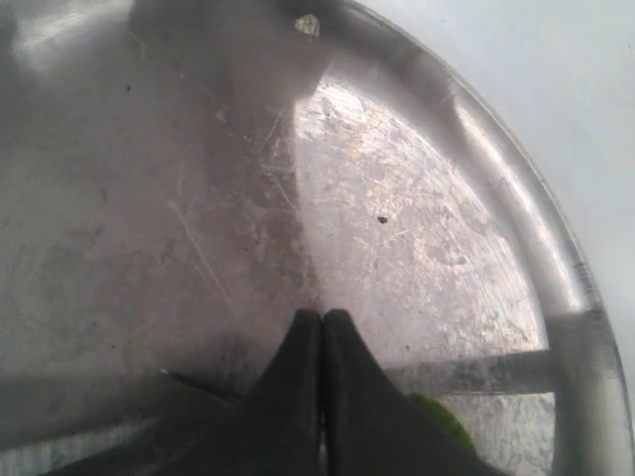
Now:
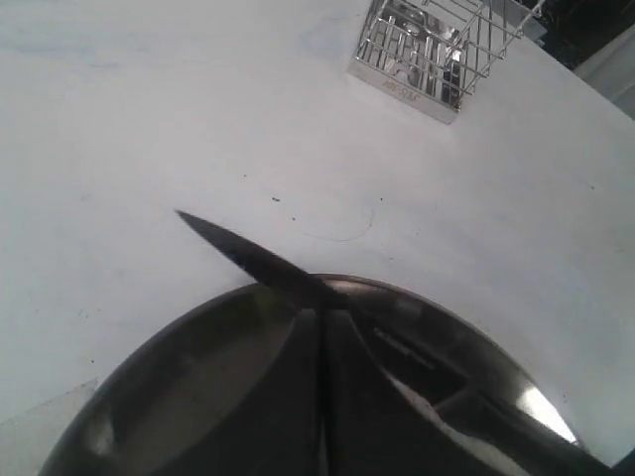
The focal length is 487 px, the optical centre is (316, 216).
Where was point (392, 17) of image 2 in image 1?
out of view
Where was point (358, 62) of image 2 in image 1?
out of view
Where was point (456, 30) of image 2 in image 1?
out of view
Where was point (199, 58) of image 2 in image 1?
out of view
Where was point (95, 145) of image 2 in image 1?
out of view
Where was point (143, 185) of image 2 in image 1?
out of view
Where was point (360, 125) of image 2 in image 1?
out of view
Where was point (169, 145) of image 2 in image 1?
out of view
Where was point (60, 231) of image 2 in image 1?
out of view
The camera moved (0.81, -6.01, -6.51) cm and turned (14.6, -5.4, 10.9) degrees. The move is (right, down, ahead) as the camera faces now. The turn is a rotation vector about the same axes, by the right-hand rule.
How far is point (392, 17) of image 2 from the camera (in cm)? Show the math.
In image 1: out of view, so can't triangulate
Depth ≈ 49.0 cm
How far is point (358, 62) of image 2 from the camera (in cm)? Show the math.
In image 1: out of view, so can't triangulate
Depth ≈ 40.1 cm
